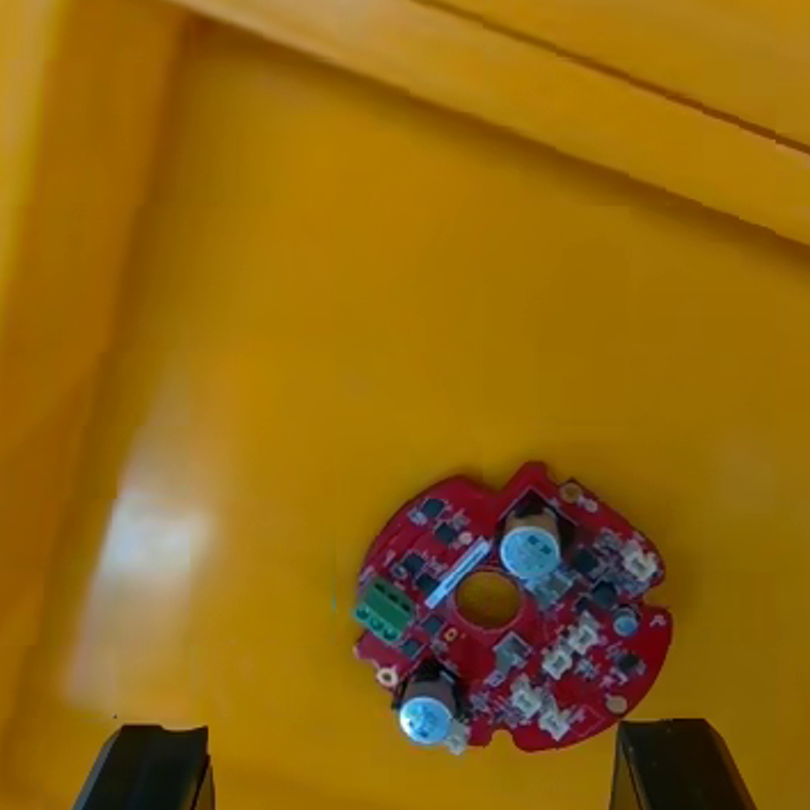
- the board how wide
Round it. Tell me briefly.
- 8 cm or so.
